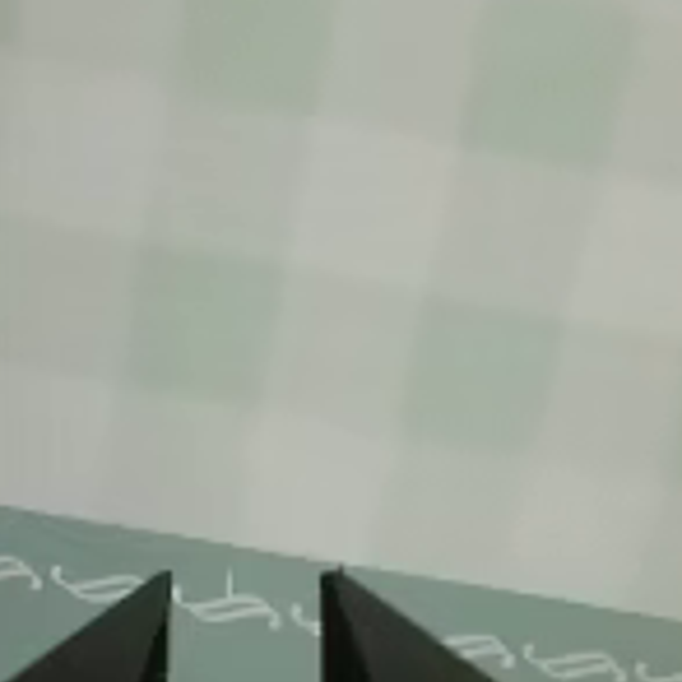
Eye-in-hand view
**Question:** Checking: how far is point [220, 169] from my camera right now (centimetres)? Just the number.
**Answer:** 28.8

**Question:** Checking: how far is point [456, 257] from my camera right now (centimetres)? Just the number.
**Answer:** 30.0

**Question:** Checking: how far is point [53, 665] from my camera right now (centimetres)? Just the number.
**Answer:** 14.3

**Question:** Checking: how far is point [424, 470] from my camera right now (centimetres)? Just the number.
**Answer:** 30.7

